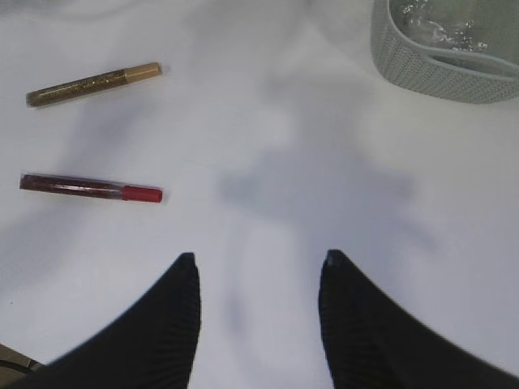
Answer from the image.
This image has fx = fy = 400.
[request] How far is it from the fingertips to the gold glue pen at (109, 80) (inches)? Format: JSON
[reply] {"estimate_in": 12.6}
